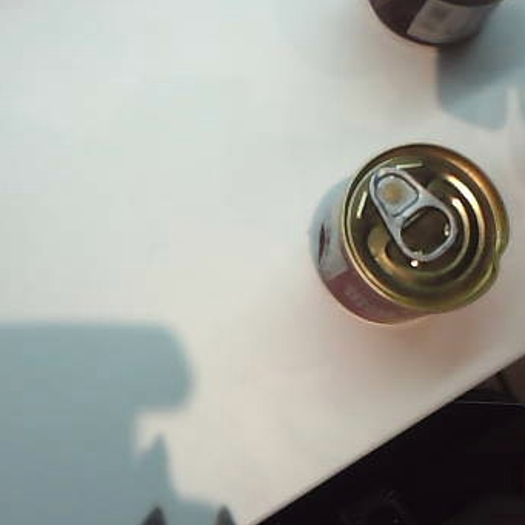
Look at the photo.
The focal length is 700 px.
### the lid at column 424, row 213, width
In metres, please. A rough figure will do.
0.05 m.

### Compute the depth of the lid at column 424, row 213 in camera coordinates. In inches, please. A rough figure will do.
9 in.

